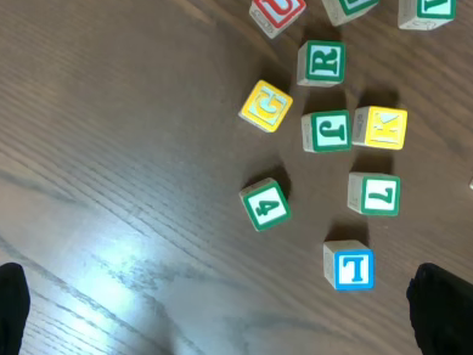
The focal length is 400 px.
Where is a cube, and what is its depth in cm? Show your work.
Position in the image: (268, 103)
Edges: (255, 124), (277, 89)
Size in pixels = sqrt((277 - 255)**2 + (124 - 89)**2) = 41 px
Real size ~ 3.1 cm
Distance = focal length * real size / size in pixels = 400 * 3.1 / 41 = 30.2 cm
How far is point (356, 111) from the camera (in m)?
0.32
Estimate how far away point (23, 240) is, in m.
0.33
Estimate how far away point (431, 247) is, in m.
0.33
